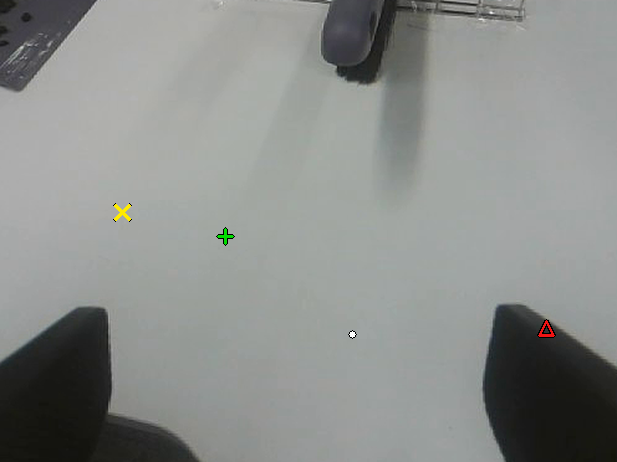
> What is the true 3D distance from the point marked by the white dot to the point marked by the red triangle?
277 mm.
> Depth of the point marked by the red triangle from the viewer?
108 mm.
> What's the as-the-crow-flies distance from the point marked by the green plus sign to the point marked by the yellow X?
77 mm.
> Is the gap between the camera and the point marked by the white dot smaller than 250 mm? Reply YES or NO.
NO.
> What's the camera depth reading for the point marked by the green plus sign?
423 mm.
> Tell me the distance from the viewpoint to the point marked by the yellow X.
435 mm.
